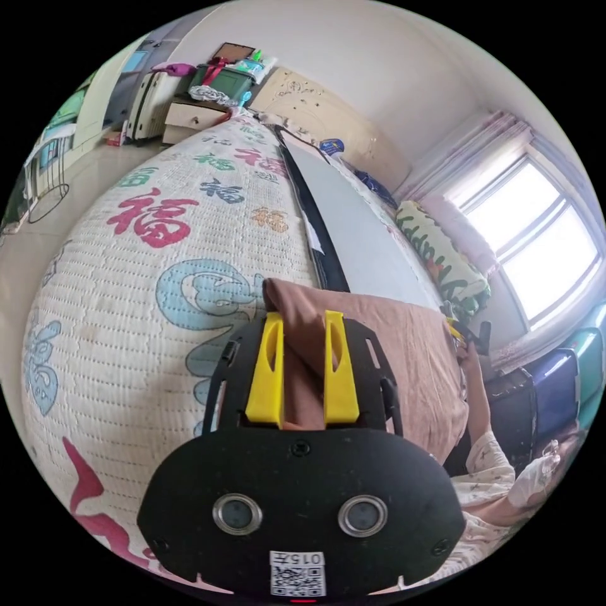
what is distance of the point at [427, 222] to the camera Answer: Depth: 39.8 in.
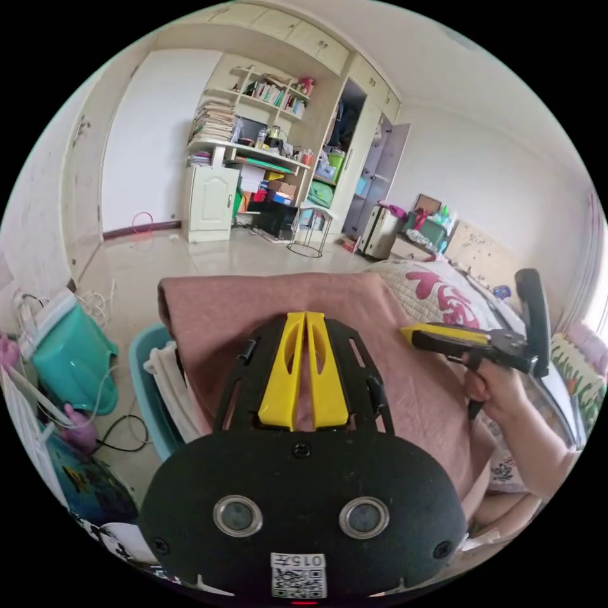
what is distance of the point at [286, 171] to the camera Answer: Depth: 57.8 in.
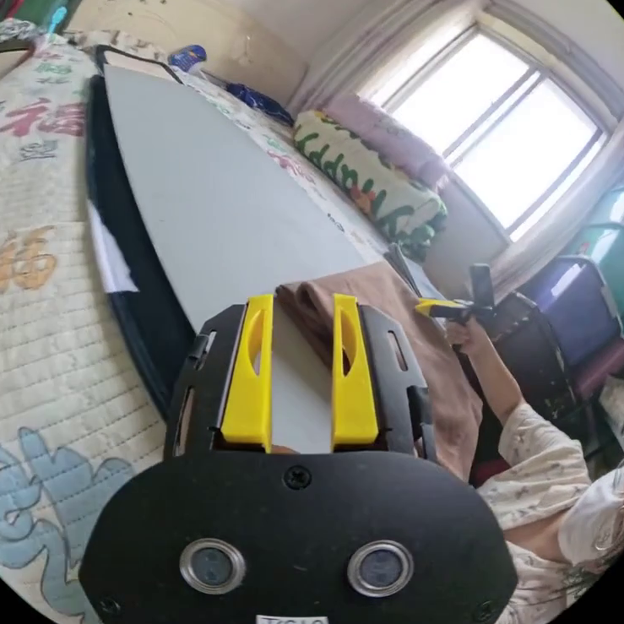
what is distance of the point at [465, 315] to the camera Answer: Depth: 15.6 in.
